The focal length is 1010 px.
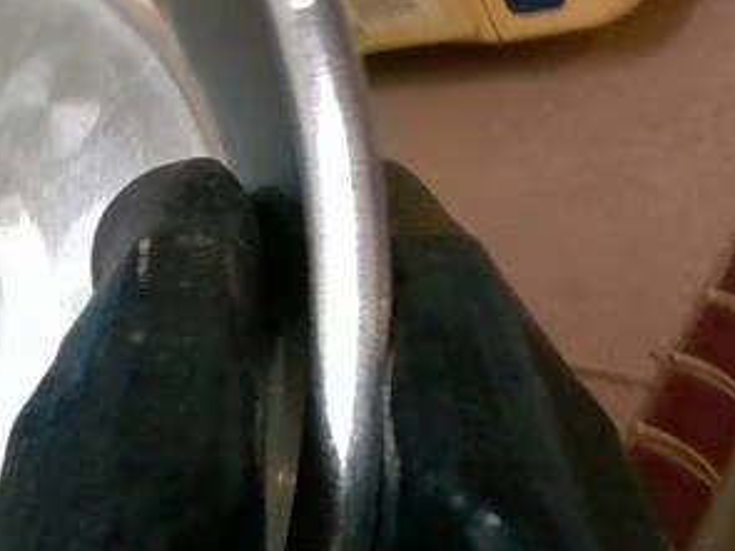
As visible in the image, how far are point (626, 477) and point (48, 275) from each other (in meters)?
0.083

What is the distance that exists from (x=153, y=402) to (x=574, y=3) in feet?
0.825

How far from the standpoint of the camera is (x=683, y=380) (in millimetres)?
219

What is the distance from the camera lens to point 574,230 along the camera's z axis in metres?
0.265

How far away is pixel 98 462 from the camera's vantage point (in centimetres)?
5.8

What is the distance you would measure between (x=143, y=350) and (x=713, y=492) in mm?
167

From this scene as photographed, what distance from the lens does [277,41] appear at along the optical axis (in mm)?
79

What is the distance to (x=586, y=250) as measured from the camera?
0.848 ft

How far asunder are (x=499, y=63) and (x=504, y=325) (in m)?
0.285

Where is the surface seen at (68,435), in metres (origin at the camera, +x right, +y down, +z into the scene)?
(-0.018, 0.010, 0.059)

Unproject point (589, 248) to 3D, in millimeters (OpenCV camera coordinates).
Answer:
(53, -7, 258)

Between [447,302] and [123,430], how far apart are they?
0.024 metres

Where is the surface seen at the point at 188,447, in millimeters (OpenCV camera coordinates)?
(-11, 10, 59)

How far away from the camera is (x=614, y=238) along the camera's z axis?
0.257 m

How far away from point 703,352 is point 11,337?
15.1 cm

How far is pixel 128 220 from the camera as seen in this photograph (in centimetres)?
7.9

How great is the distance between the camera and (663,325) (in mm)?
231

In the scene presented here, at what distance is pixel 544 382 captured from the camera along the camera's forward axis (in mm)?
67
